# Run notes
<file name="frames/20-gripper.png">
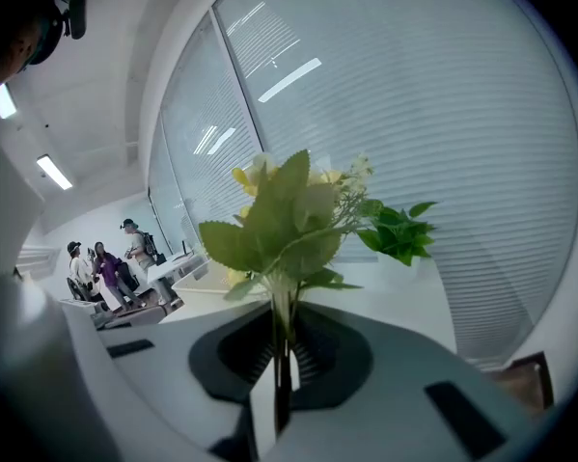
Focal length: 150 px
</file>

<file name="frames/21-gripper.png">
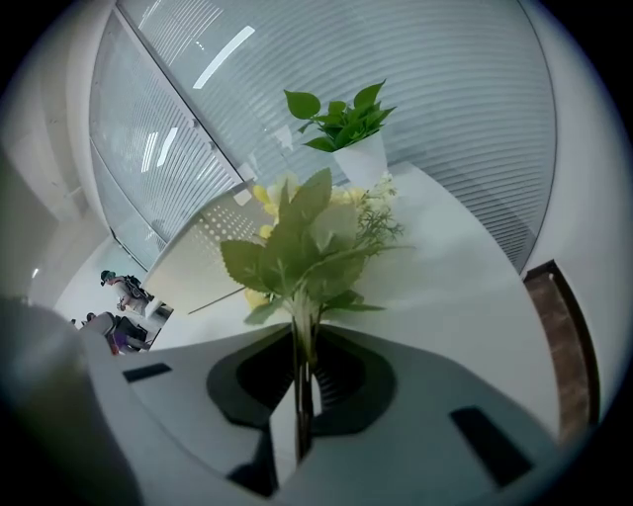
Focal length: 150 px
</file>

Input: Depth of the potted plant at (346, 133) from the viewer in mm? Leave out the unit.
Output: 209
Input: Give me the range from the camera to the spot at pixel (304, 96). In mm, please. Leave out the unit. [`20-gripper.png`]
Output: 343
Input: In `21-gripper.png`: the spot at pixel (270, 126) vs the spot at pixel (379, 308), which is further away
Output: spot at pixel (270, 126)
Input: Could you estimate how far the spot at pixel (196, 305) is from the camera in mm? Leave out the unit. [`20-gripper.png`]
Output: 319
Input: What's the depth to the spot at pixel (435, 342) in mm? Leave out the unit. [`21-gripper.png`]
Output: 75
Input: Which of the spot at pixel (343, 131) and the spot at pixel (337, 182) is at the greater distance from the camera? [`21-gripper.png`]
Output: spot at pixel (337, 182)
